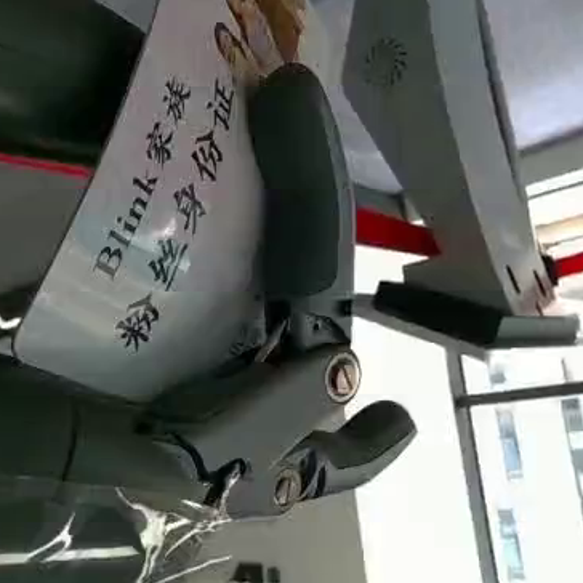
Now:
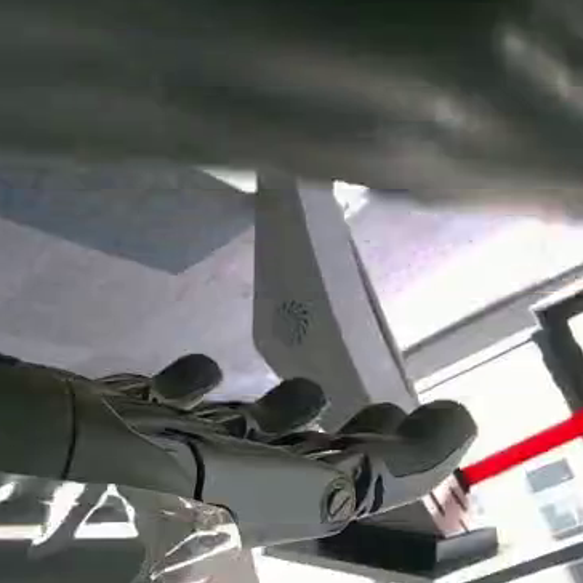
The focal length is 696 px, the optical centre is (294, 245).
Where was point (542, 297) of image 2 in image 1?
out of view
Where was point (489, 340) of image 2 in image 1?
out of view
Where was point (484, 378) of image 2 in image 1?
out of view
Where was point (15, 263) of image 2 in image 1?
out of view
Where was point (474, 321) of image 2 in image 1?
out of view
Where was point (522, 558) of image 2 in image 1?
out of view
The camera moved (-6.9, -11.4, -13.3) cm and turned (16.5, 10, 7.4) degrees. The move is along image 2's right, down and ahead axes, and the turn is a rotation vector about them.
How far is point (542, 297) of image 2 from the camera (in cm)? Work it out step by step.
Match in image 1: out of view, so can't triangulate
Estimated depth ≈ 319.7 cm
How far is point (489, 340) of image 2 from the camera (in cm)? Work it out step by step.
Match in image 1: out of view, so can't triangulate
Estimated depth ≈ 328.2 cm
